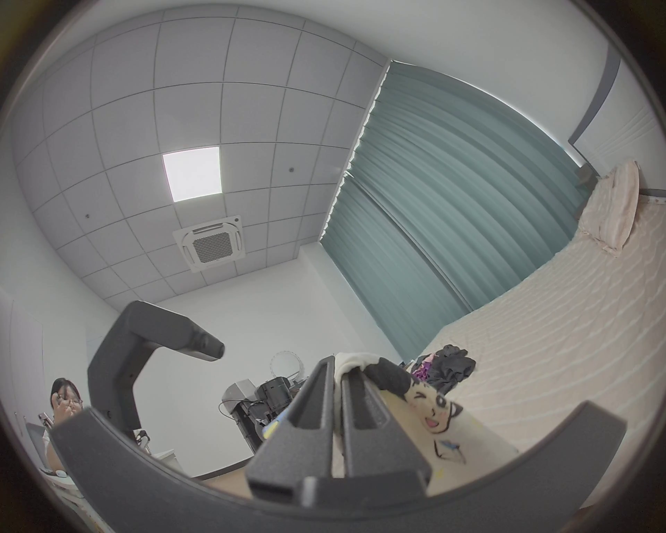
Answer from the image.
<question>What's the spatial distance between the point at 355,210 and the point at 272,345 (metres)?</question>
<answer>around 2.522 m</answer>
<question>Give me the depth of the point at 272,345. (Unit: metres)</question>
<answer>around 2.707 m</answer>
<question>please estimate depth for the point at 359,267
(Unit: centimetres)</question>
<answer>around 301.9 cm</answer>
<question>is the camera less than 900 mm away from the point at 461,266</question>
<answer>no</answer>
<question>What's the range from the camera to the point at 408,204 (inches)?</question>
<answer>around 77.3 in</answer>
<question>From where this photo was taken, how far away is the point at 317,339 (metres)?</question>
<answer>around 2.962 m</answer>
